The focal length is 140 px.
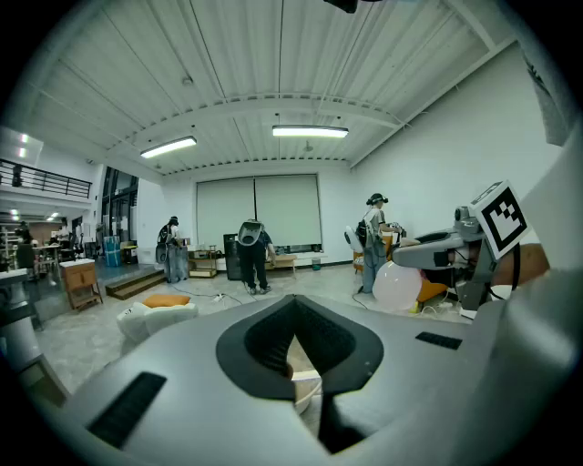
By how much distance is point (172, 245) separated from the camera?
258.1 centimetres

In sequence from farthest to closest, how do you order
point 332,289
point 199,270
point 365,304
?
point 199,270
point 332,289
point 365,304

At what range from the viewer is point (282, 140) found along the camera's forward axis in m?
2.603

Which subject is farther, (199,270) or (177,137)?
(199,270)

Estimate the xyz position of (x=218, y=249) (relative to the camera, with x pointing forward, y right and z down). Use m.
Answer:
(3.517, -2.072, 0.553)

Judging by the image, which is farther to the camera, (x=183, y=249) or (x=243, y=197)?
(x=243, y=197)

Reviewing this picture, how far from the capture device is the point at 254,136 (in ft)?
7.647

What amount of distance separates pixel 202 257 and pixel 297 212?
2.832 meters

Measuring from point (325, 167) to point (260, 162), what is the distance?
5.954ft

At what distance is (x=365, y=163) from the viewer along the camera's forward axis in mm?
3217

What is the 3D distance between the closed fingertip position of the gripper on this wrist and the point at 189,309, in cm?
172.5

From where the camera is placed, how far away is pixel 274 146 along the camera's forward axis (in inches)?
109.73

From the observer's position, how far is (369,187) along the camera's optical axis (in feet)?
10.655

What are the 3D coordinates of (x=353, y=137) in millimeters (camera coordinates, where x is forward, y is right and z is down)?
(2516, 1322, -2007)

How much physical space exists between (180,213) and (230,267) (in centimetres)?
219.9

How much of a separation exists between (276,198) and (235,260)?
192.3 centimetres

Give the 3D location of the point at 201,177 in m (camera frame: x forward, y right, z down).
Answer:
(3.252, -2.515, -1.466)

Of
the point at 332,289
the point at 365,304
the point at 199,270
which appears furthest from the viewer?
the point at 199,270

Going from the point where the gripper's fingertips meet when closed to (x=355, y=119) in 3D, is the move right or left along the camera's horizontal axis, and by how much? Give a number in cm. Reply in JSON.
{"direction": "right", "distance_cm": 111.0}

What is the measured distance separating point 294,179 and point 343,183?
1.411 m

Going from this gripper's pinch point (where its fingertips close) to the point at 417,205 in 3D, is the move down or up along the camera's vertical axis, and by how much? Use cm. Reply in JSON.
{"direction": "up", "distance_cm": 49.5}

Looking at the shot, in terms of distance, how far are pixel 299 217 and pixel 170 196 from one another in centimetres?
381.3

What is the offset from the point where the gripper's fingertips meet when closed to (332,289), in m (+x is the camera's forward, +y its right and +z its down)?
(2.158, 0.699, 1.010)

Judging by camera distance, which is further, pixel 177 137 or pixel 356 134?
pixel 356 134

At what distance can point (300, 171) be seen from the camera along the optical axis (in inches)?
139.86

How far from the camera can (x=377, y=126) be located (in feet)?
6.748

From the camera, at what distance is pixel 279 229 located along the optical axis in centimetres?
370.7
